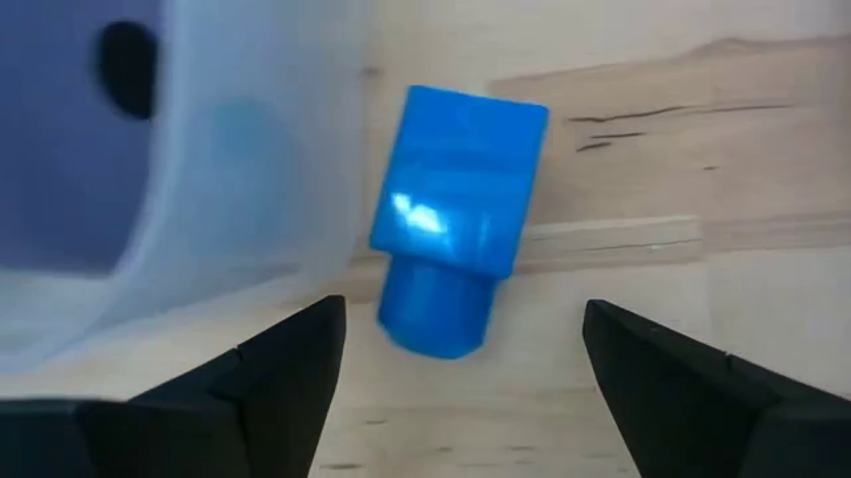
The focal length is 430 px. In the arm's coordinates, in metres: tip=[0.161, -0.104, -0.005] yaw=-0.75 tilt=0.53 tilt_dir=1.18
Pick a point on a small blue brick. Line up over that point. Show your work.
Small blue brick: pixel (459, 219)
Going straight down, the gripper lands at: (467, 314)
Gap right in the picture ≈ 0.001 m
Gap up in the picture ≈ 0.021 m
Picture right, in the arm's axes = (cos(yaw), sin(yaw)) = (cos(-0.75), sin(-0.75)) = (0.732, -0.682)
Picture up, in the arm's axes = (-sin(yaw), cos(yaw)) = (0.682, 0.732)
Move = gap right * picture right + gap up * picture up = 0.001 * (0.732, -0.682) + 0.021 * (0.682, 0.732) = (0.015, 0.015) m
New position = tip + move = (0.161, -0.104) + (0.015, 0.015) = (0.176, -0.089) m
Length of the move = sqrt(0.015^2 + 0.015^2) = 0.021 m
Already lined up (within 0.02 m)? 0.021 >= 0.02, so no
